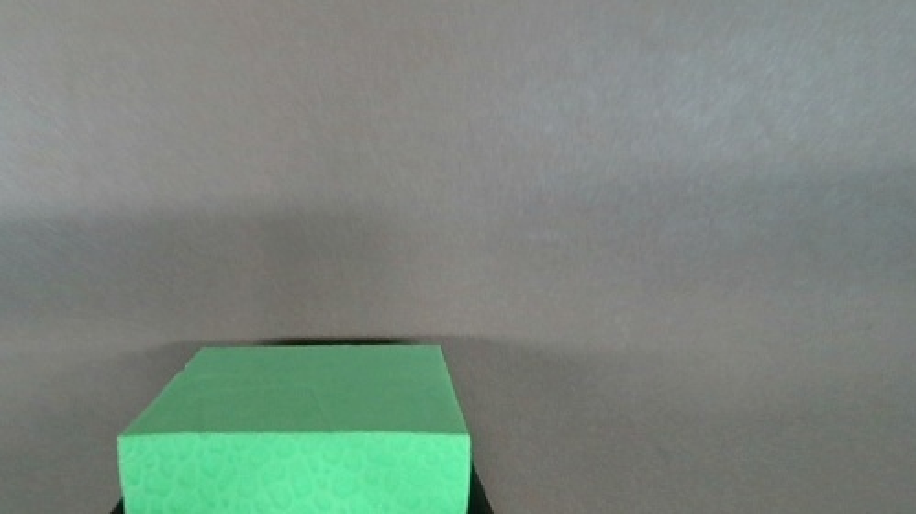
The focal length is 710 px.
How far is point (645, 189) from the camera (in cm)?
19.0
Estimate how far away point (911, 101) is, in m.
0.185
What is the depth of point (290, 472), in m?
0.120
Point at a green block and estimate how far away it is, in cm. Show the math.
Location: (298, 476)
Edges: (125, 502), (465, 502)
Apparent span = 465 - 125 = 340 px
True span ≈ 5.9 cm
Depth = focal length * true span / apparent span = 710 * 5.9 / 340 = 12.3 cm
